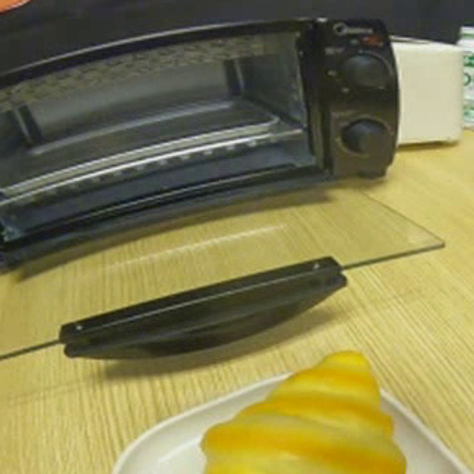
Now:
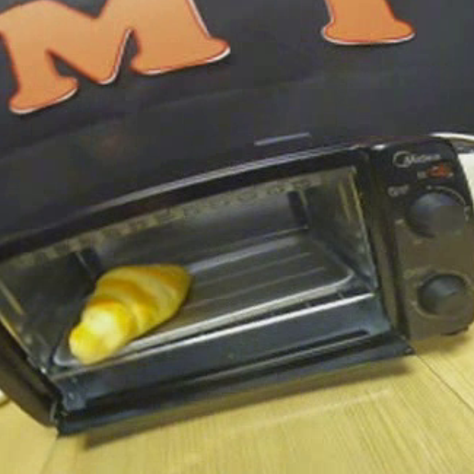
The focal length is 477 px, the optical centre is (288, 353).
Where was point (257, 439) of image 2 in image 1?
[190, 254]
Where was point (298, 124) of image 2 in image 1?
[231, 12]
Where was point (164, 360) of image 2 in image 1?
[101, 189]
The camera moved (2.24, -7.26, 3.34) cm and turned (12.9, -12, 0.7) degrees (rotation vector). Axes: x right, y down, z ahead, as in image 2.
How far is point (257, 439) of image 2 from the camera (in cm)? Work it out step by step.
Match in image 1: (190, 254)
Lens distortion: too large to triangulate
Depth ≈ 32.5 cm
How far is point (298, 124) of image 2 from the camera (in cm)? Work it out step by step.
Match in image 1: (231, 12)
Lens distortion: too large to triangulate
Depth ≈ 69.0 cm
